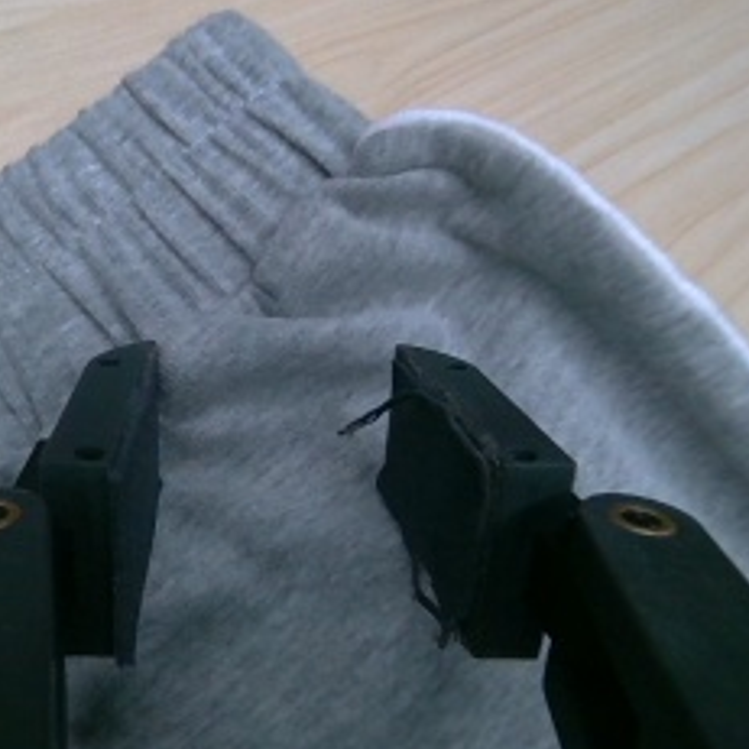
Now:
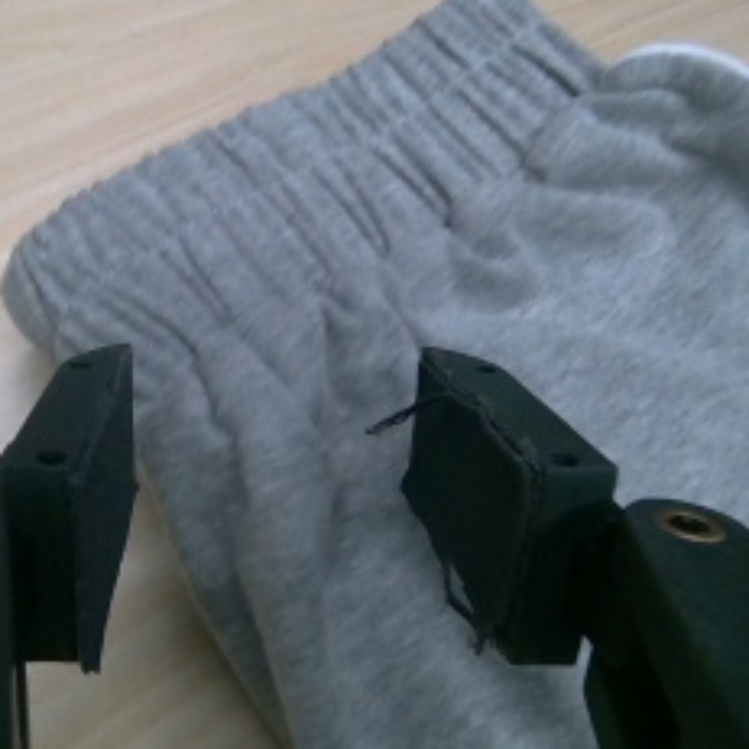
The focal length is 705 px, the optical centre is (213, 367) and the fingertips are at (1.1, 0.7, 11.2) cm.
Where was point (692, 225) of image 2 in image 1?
[489, 339]
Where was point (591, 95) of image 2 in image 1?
[339, 179]
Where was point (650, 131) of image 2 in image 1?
[420, 219]
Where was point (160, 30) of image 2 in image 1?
out of view
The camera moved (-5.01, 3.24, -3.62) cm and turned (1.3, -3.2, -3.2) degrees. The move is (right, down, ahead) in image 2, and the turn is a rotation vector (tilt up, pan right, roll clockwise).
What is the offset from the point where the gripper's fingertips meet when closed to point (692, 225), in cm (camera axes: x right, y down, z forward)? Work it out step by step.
Match in image 1: (489, 339)
Lens distortion: small
Corrected for the turn = (489, 339) rotated by (-1.3, 3.2, 3.2) degrees = (536, 371)
Disparity in x = 536 - 692 = -156 px
Pixels from centre = 536 - 213 = 323 px
Depth = (focal length × move right - pixels from centre × move ahead) / disparity = (705 × (-5.01) - 323 × (-3.62)) / (-156) = (-3532.05 - (-1169.26)) / (-156) = -2362.79 / (-156) = 15.1 cm
Right of the camera ≈ 10.4 cm
Down from the camera ≈ -3.1 cm
From the fingertips = (right, down, depth) - fingertips = (10.4, -3.1, 15.1) - (1.1, 0.7, 11.2) = (9.3, -3.8, 3.9) cm
Would closing now pinch that exact spot? no
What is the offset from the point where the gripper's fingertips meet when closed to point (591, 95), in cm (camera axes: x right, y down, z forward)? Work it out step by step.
Match in image 1: (339, 179)
Lens distortion: small
Corrected for the turn = (339, 179) rotated by (-1.3, 3.2, 3.2) degrees = (389, 202)
Disparity in x = 389 - 591 = -202 px
Pixels from centre = 389 - 213 = 176 px
Depth = (focal length × move right - pixels from centre × move ahead) / disparity = (705 × (-5.01) - 176 × (-3.62)) / (-202) = (-3532.05 - (-637.12)) / (-202) = -2894.93 / (-202) = 14.3 cm
Right of the camera ≈ 7.8 cm
Down from the camera ≈ -5.6 cm
From the fingertips = (right, down, depth) - fingertips = (7.8, -5.6, 14.3) - (1.1, 0.7, 11.2) = (6.7, -6.3, 3.1) cm
Would closing now pinch that exact spot? no
